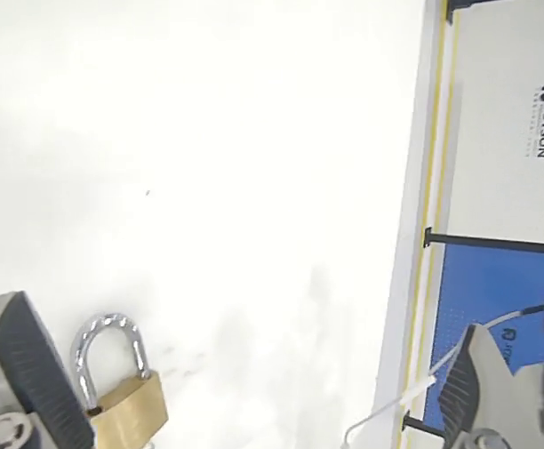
Q1. Depth to the spot at (452, 58), please. In meters, please. Digits only.
A1. 2.811

Q2. Do you think the spot at (253, 228) or the spot at (540, 268) is closer to the camera?
A2. spot at (253, 228)

Q3. The spot at (137, 405) closer than the spot at (522, 140)?
A3. yep

